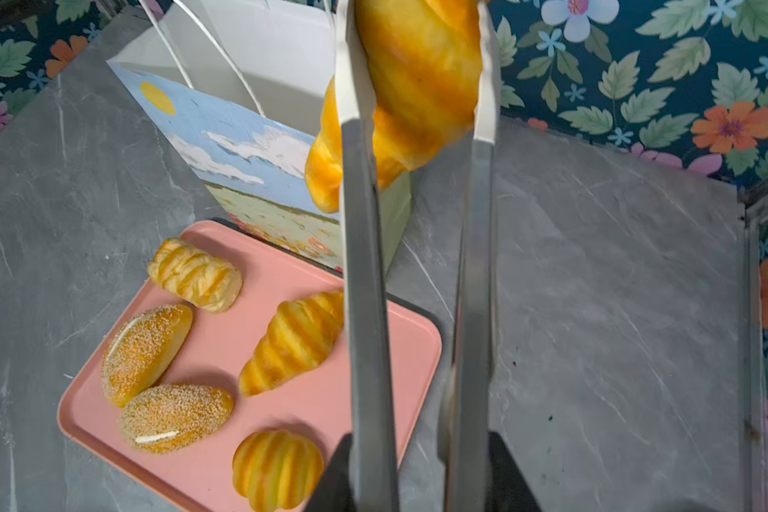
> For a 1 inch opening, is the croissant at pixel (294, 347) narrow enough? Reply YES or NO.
NO
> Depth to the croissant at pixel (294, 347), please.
Approximately 16.8 inches.
